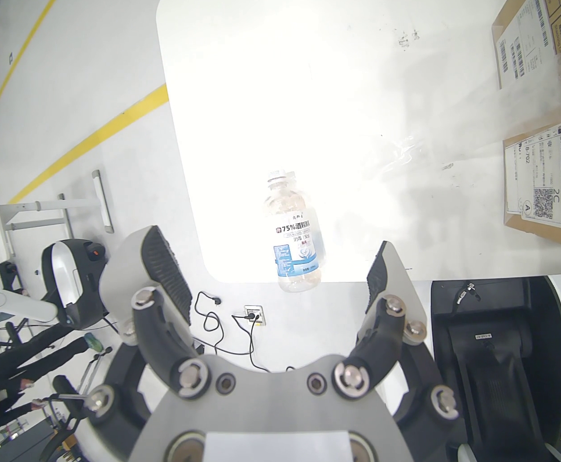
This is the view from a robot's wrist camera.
Is the gap between the camera and the surface at x=180, y=47 smaller than 200mm? Yes or no?
no
How much distance separates the camera from the surface at x=190, y=28? A rough figure will do.
365mm
How far away from the viewer does the surface at x=93, y=120 sit? A rough figure will do.
1464mm
Hey, which is nearer the camera, the surface at x=402, y=312 or the surface at x=319, y=50?
the surface at x=402, y=312
depth from camera for the surface at x=112, y=45
A rough figure will do.
1286mm
Give the depth of the surface at x=172, y=138 relative to the camera. A rough figure will do.
1206mm
Can you measure the surface at x=319, y=50 to the surface at x=402, y=312? A rough figure will do.
356mm
